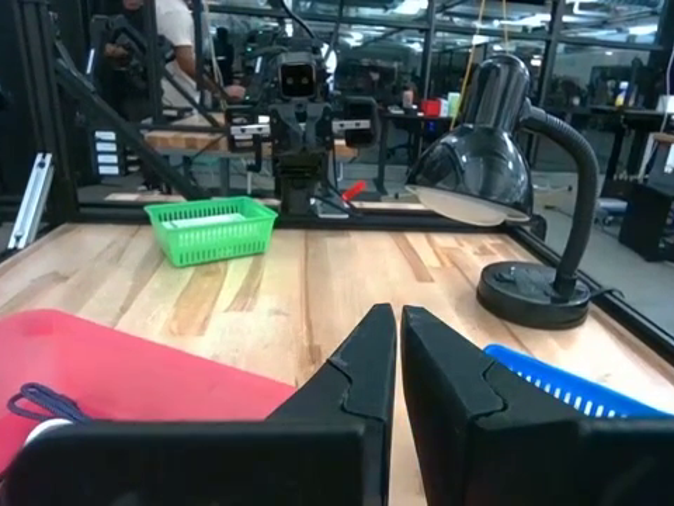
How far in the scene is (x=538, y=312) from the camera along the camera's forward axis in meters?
0.477

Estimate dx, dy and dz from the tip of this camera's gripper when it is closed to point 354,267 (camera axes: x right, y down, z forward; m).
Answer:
(0.008, 0.002, 0.509)

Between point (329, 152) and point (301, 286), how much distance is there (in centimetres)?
17.7

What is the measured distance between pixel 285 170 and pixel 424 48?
4.084 meters

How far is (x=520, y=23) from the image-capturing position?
14.147ft

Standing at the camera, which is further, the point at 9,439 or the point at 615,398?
the point at 9,439

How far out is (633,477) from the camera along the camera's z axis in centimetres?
3.5

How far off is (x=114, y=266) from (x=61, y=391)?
25.7 cm

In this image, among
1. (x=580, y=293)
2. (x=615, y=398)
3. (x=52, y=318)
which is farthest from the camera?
(x=580, y=293)

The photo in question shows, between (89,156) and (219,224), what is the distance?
123.5 cm

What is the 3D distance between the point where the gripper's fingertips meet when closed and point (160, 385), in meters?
0.257

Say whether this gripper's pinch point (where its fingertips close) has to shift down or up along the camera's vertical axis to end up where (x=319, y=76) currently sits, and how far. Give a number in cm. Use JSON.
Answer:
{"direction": "up", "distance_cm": 24.5}

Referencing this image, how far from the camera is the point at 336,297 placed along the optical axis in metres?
0.534

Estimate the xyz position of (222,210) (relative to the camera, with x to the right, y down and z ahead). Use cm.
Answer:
(-17.0, -6.4, 69.4)

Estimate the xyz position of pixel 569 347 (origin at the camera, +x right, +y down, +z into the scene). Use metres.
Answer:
(0.235, 0.096, 0.448)

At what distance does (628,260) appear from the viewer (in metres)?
3.046

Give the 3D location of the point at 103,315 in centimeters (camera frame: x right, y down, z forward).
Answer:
(-23.6, 6.3, 47.5)

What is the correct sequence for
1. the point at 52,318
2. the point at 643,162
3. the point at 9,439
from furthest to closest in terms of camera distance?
the point at 643,162, the point at 52,318, the point at 9,439

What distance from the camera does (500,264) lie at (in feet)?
1.867

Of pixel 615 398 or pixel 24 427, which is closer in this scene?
pixel 615 398

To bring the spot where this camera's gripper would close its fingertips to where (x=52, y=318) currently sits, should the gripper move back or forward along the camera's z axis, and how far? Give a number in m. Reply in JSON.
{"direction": "forward", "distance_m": 0.237}

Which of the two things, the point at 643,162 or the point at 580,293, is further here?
the point at 643,162

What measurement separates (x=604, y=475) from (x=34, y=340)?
39.5 cm

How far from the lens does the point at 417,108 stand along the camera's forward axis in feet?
12.785

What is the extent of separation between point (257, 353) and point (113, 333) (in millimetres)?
135

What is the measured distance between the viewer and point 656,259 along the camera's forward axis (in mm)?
3031

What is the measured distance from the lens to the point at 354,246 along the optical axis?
2.280ft
